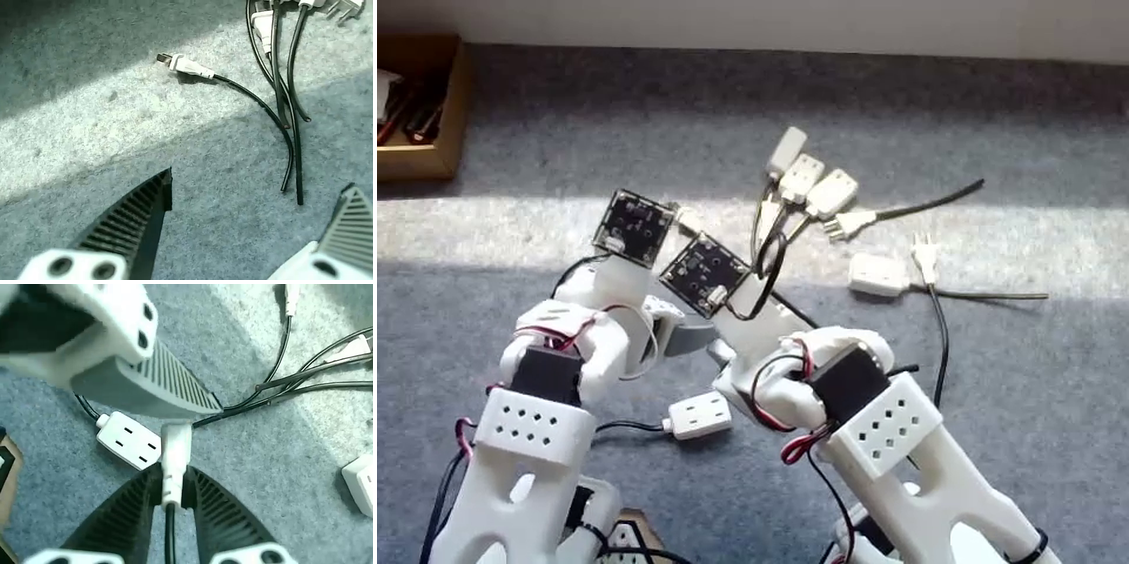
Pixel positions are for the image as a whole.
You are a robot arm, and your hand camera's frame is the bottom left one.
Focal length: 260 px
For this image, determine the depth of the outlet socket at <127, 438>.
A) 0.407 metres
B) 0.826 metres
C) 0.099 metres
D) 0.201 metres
D) 0.201 metres
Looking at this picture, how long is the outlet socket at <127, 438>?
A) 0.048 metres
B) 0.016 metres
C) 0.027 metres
A) 0.048 metres
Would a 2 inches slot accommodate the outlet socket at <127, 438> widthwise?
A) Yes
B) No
A) Yes
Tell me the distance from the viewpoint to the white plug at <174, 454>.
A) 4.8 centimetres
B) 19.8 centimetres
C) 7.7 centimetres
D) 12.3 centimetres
D) 12.3 centimetres
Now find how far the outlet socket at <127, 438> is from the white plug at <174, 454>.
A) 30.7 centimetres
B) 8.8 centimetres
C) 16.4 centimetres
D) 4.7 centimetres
B) 8.8 centimetres
